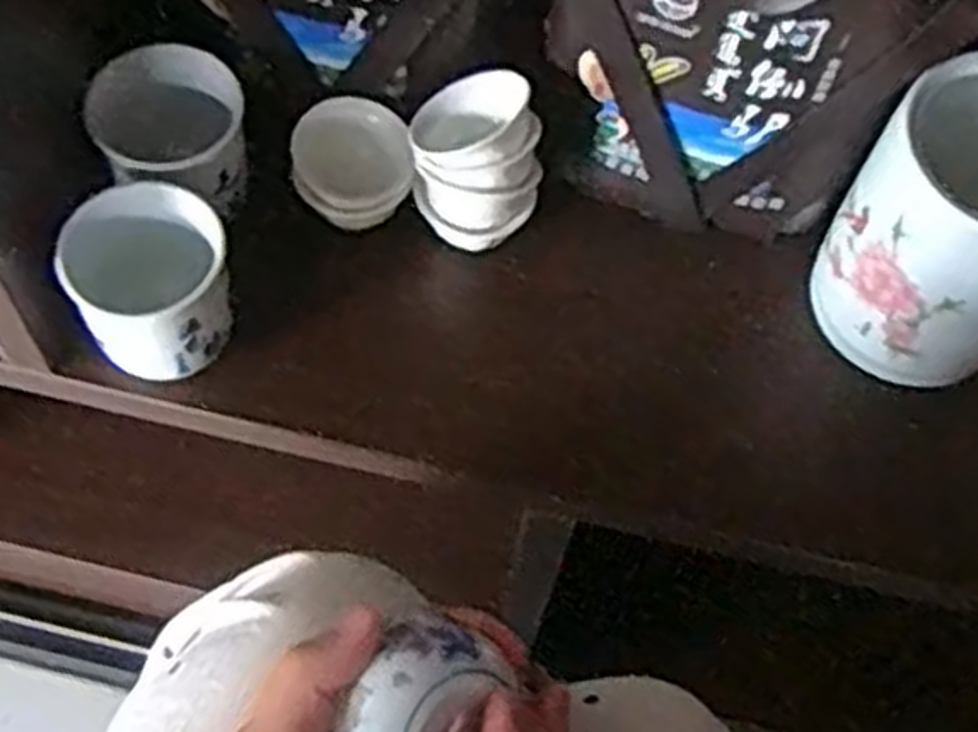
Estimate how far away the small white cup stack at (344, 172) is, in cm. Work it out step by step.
Opposite edges: (351, 95), (351, 232)
True size ≈ 6.3 cm
Apparent size = 232 - 95 = 137 px
Focal length ≈ 1180 px
Depth = focal length * true size / apparent size = 1180 * 6.3 / 137 = 54.3 cm
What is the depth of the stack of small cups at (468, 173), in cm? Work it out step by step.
Opposite edges: (476, 72), (476, 253)
True size ≈ 8.2 cm
Apparent size = 253 - 72 = 181 px
Depth = focal length * true size / apparent size = 1180 * 8.2 / 181 = 53.5 cm
